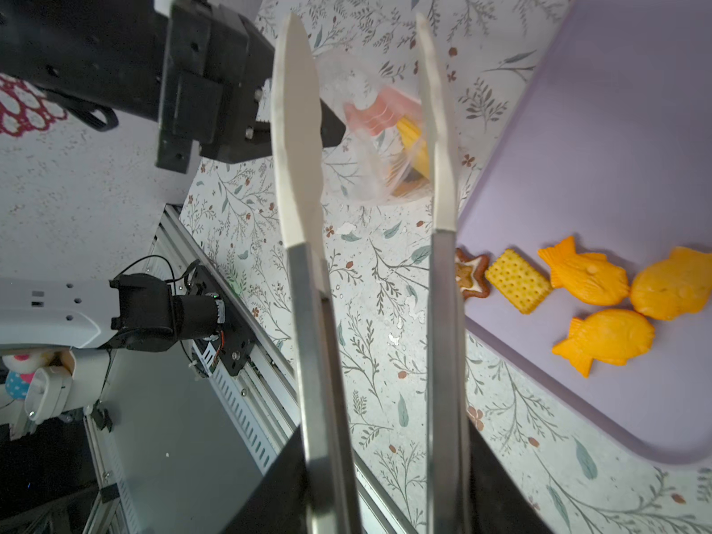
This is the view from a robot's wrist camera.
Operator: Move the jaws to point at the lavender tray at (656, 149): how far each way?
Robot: 20.0 cm right / 5.7 cm up
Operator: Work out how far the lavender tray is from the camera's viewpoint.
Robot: about 22.3 cm
